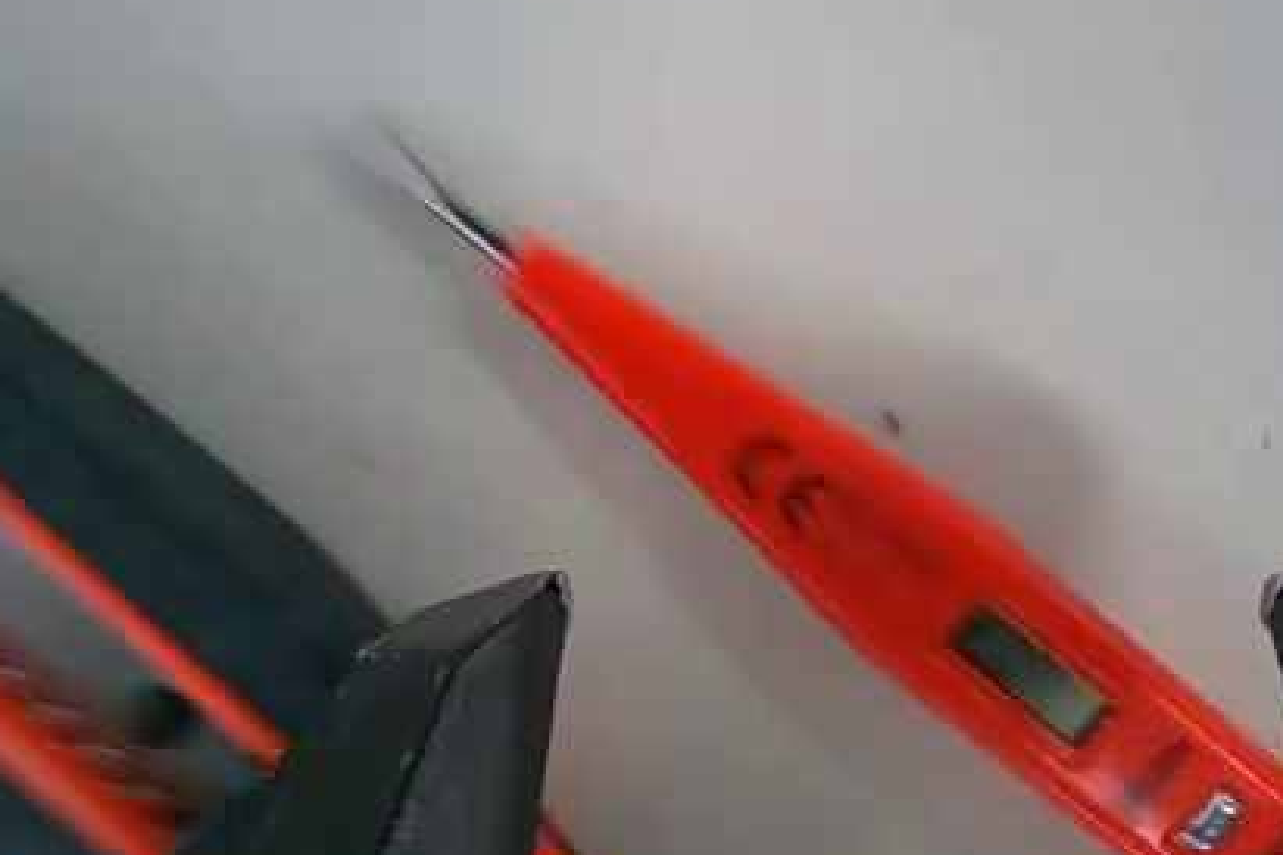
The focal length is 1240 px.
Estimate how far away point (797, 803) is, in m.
0.12
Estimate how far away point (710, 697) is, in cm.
11.7
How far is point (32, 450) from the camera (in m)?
0.10
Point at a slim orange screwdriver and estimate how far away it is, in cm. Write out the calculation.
Location: (922, 638)
Edges: (818, 609), (922, 476)
Span in the image = sqrt((922 - 818)**2 + (609 - 476)**2) = 169 px
Physical span ~ 1.5 cm
Depth = focal length * physical span / span in the image = 1240 * 1.5 / 169 = 11.0 cm
